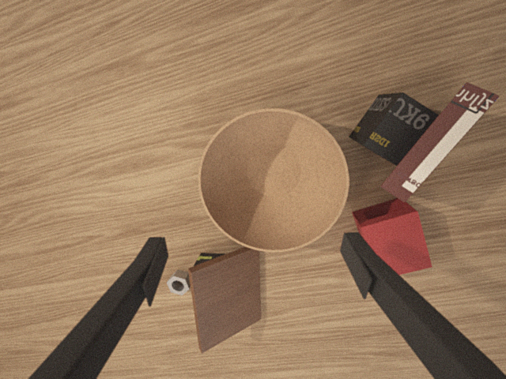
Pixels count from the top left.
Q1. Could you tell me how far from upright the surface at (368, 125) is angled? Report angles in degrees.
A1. 0 degrees

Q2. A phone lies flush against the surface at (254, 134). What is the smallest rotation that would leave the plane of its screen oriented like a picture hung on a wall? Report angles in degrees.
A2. 48 degrees

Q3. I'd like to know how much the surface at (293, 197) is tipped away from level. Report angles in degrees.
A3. 35 degrees

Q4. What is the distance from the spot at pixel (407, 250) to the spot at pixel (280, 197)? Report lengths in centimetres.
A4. 16.3 cm

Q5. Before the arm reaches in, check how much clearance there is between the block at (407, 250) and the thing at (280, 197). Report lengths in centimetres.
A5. 4.0 cm

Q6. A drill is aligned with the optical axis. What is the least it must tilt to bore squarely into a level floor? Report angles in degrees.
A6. 20 degrees

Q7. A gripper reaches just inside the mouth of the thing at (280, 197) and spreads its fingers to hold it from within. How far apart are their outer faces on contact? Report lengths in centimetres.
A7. 15.4 cm

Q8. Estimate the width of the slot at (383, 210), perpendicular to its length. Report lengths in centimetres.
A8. 2.3 cm

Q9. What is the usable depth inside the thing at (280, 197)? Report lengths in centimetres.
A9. 6.5 cm

